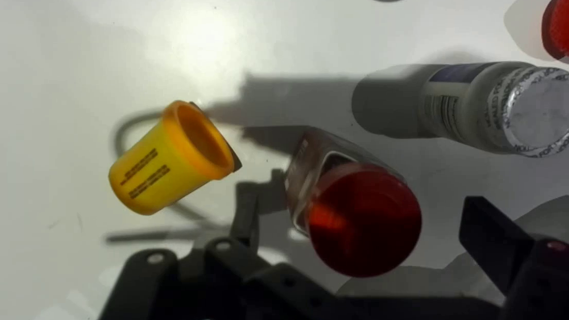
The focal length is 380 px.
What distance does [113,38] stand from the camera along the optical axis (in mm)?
226

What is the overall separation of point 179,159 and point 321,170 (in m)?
0.08

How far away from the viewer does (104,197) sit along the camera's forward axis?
246 millimetres

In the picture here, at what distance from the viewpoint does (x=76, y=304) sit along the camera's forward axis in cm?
26.0

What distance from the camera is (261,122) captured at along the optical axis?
9.49 inches

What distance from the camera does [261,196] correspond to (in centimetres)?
25.2

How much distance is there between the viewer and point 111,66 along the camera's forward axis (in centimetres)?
22.9

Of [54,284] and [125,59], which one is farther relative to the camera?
[54,284]

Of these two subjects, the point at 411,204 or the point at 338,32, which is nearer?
the point at 411,204

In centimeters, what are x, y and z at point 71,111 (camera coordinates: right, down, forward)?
(-13.0, -3.0, 23.3)

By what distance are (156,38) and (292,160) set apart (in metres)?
0.11

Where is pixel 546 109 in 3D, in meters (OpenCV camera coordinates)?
(0.114, -0.022, 0.162)

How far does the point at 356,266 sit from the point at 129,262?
8.2 centimetres

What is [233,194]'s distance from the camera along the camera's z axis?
0.25 metres

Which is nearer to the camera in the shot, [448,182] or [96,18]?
[96,18]

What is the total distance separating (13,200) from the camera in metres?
0.24

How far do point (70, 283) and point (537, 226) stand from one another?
32.5 centimetres
